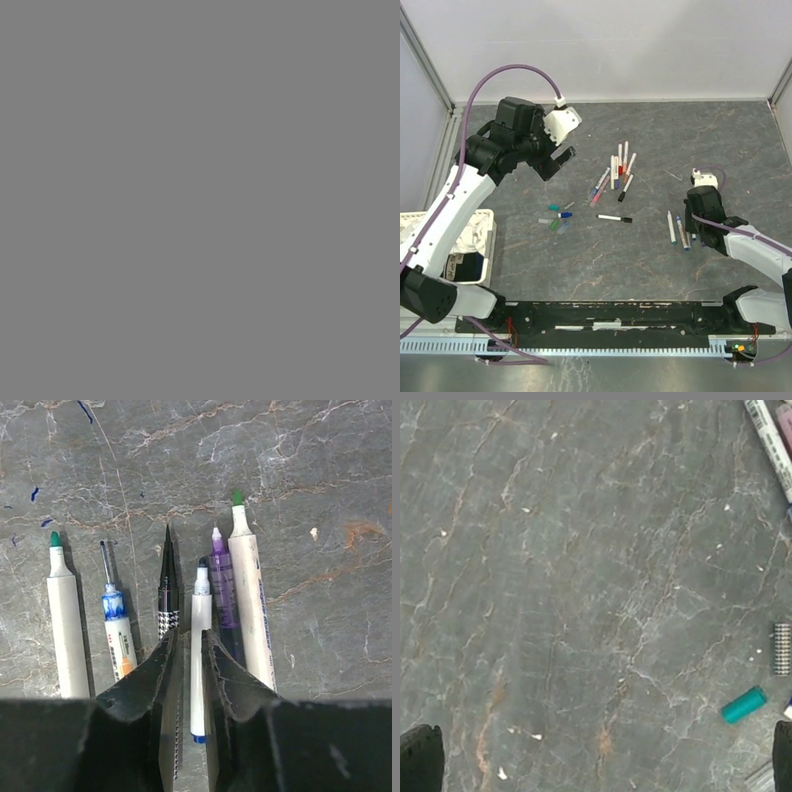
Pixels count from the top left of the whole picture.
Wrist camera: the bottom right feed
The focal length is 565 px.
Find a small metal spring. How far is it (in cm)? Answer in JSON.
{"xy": [783, 649], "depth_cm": 37.3}
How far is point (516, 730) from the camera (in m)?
0.46
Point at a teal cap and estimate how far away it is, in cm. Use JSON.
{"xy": [744, 702], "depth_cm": 38.3}
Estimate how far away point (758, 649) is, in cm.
38.6
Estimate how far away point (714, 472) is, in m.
0.39
